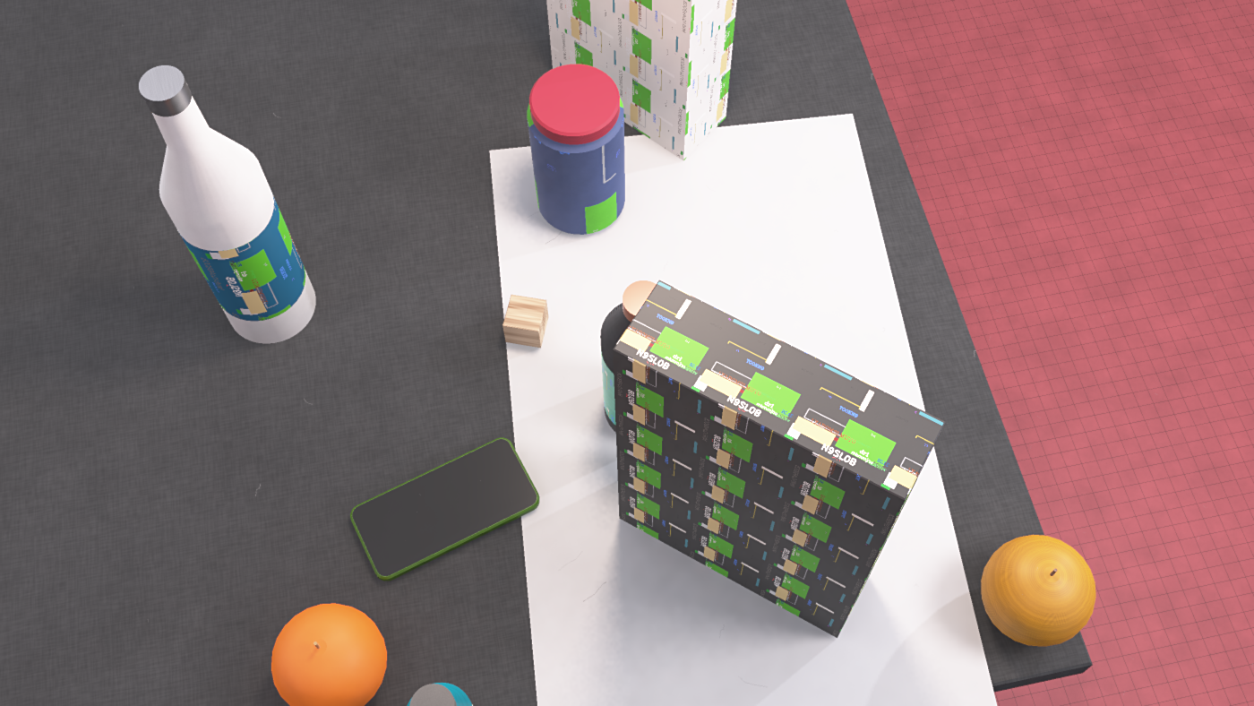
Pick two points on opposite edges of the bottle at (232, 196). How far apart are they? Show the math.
Physical size ≈ 7.3 cm
Edges: (175, 225), (266, 180)
Size in pixels = sqrt((266 - 175)^2 + (225 - 180)^2) = 102 px
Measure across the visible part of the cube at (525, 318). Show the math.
Physical size ≈ 4.0 cm
Edges: (521, 344), (529, 297)
Size in pixels = sqrt((529 - 521)^2 + (344 - 297)^2) = 48 px
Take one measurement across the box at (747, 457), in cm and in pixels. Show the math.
Physical size ≈ 19.3 cm
Edges: (615, 391), (891, 530)
Size in pixels = sqrt((891 - 615)^2 + (530 - 391)^2) = 309 px
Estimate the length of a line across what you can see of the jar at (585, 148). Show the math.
Physical size ≈ 7.6 cm
Edges: (531, 150), (623, 148)
Size in pixels = sqrt((623 - 531)^2 + (150 - 148)^2) = 92 px
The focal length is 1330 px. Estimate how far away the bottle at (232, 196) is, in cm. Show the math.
Depth = focal length * physical size / size in pixels = 1330 * 7.3 / 102 = 95.2 cm
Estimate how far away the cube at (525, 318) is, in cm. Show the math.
Depth = focal length * physical size / size in pixels = 1330 * 4.0 / 48 = 110.8 cm
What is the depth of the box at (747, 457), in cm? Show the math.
Depth = focal length * physical size / size in pixels = 1330 * 19.3 / 309 = 83.1 cm
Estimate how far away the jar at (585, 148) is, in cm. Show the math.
Depth = focal length * physical size / size in pixels = 1330 * 7.6 / 92 = 109.9 cm
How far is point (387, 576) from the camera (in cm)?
103.2
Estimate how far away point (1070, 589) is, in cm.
95.6
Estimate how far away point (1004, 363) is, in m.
2.012
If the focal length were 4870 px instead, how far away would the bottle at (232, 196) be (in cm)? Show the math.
Depth = focal length * physical size / size in pixels = 4870 * 7.3 / 102 = 348.5 cm
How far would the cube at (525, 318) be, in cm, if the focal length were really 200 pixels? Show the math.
Depth = focal length * physical size / size in pixels = 200 * 4.0 / 48 = 16.7 cm
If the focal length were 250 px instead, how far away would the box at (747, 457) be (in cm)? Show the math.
Depth = focal length * physical size / size in pixels = 250 * 19.3 / 309 = 15.6 cm
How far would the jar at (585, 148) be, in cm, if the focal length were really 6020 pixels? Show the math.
Depth = focal length * physical size / size in pixels = 6020 * 7.6 / 92 = 497.3 cm
